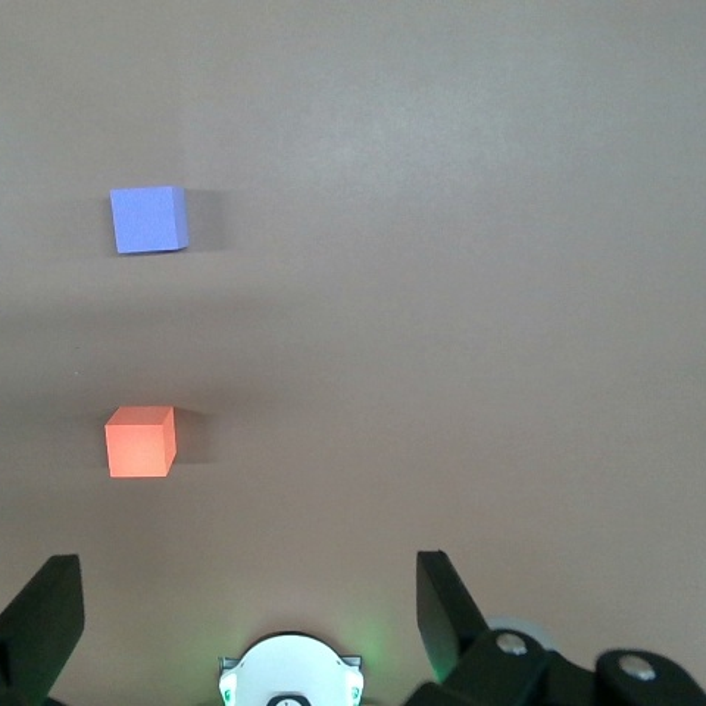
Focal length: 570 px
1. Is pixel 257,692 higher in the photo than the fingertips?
no
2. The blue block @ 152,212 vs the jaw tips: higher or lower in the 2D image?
higher
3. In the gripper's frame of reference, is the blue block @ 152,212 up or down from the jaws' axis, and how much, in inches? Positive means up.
6.0
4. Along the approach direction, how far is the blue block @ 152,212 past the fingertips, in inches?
15.9
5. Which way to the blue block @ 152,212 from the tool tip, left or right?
left
